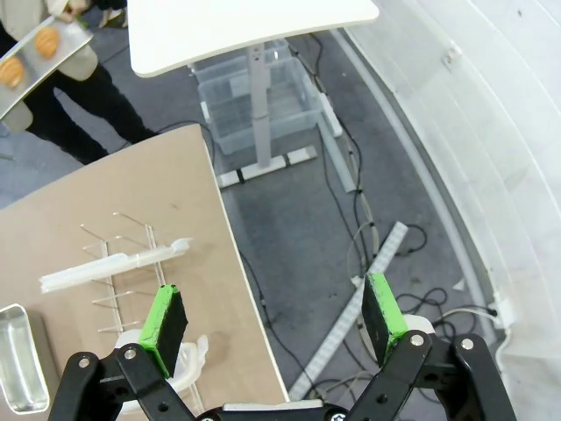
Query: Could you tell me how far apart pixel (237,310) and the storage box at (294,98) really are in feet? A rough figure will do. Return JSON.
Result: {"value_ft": 5}
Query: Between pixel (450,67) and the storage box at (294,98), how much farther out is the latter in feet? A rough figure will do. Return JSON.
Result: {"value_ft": 2}
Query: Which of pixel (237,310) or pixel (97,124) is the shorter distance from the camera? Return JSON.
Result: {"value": "pixel (237,310)"}
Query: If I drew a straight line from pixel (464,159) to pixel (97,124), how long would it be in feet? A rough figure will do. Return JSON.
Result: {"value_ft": 6}
